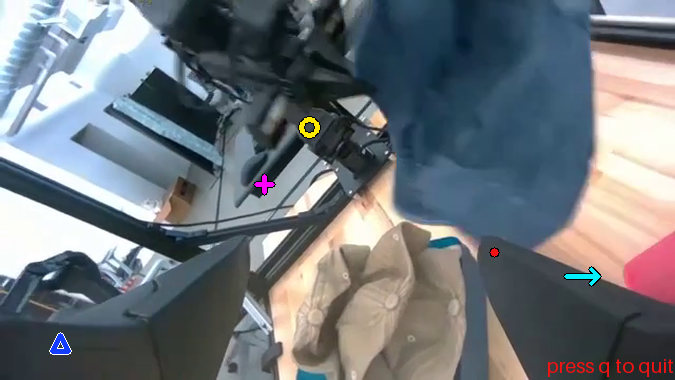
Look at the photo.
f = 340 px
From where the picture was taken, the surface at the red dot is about 98 mm away.
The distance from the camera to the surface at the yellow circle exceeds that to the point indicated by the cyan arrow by 315 mm.
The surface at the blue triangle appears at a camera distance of 40 mm.
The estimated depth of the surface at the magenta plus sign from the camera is 1071 mm.
